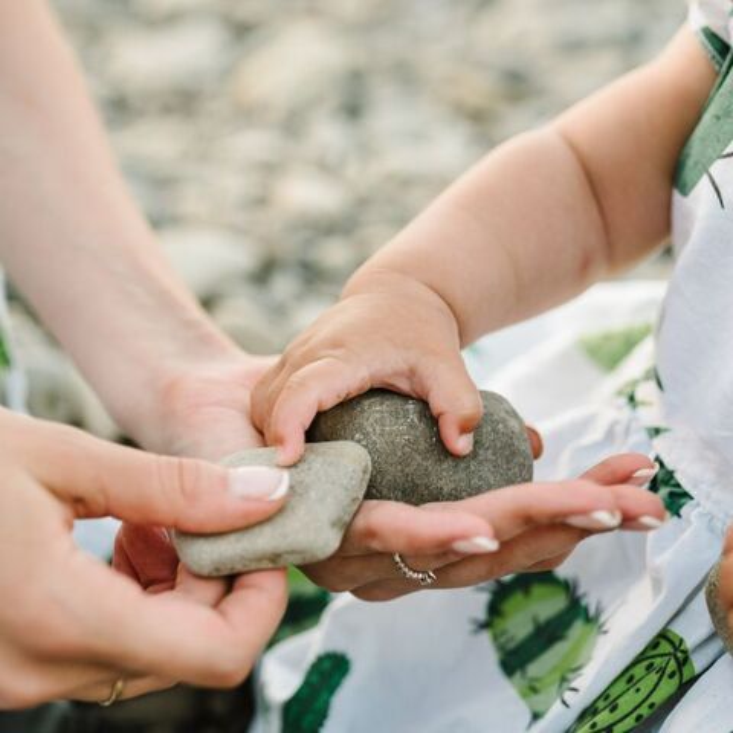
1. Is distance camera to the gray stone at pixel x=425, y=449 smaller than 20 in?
no
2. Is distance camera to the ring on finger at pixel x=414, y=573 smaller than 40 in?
yes
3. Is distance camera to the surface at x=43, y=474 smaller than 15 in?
no
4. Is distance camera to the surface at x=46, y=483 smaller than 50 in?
yes
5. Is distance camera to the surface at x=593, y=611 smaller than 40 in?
yes
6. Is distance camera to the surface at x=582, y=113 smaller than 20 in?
no
